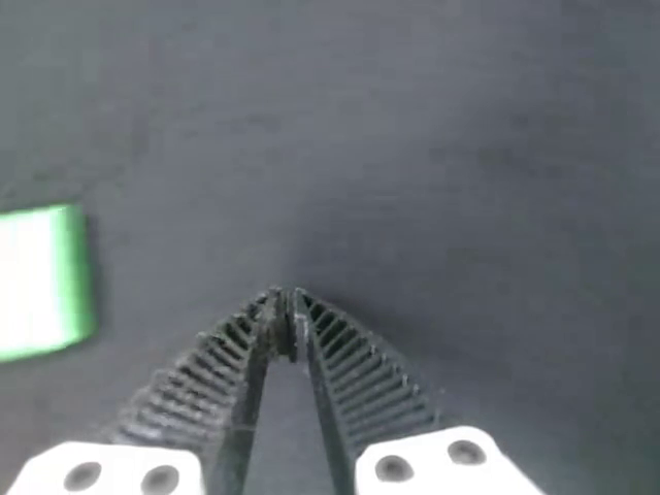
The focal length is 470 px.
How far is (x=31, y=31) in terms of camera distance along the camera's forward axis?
135mm

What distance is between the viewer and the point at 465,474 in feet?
0.233

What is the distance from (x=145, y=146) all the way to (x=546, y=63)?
0.114 meters

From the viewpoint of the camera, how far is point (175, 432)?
0.081 m

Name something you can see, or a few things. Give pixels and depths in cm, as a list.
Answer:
- green square [41, 284]: 13.3 cm

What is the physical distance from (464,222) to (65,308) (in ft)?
0.379

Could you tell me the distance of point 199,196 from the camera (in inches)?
5.40

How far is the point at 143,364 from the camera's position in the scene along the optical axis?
142mm

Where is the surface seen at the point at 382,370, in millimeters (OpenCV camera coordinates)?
(12, 26, 94)

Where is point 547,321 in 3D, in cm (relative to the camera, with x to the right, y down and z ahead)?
(6.3, 2.3, 13.3)

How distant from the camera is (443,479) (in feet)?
0.231

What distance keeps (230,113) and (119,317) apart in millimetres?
69

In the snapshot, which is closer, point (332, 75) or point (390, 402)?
point (390, 402)

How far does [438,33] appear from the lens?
0.128m

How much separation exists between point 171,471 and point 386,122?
0.100 m

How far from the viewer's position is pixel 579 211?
130mm

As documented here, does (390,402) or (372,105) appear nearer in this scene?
(390,402)
